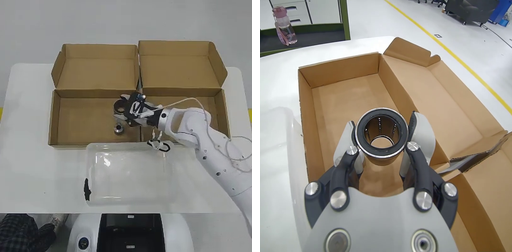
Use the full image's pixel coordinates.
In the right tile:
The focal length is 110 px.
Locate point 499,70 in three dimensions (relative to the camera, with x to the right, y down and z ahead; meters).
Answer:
(1.563, -0.759, 1.408)

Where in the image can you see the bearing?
[390,130]

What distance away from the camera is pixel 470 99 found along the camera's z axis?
0.329 m

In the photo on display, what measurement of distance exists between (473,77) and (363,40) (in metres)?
1.453

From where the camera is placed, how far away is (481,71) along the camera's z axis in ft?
4.454

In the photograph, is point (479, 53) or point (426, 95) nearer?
point (426, 95)

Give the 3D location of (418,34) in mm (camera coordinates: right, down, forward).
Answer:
(496, -1424, 1644)

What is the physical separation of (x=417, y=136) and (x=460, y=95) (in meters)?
0.332

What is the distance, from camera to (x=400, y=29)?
1.657 meters

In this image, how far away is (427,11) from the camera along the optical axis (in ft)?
7.209

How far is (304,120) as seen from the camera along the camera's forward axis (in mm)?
207

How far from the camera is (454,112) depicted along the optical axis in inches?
11.79

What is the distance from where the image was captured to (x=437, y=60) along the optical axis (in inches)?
15.50

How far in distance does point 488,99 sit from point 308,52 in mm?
1564

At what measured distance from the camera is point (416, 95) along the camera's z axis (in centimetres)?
24.9

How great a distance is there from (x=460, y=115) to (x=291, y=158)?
1.222 feet

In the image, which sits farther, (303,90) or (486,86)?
(486,86)

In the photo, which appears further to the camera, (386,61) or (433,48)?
(433,48)
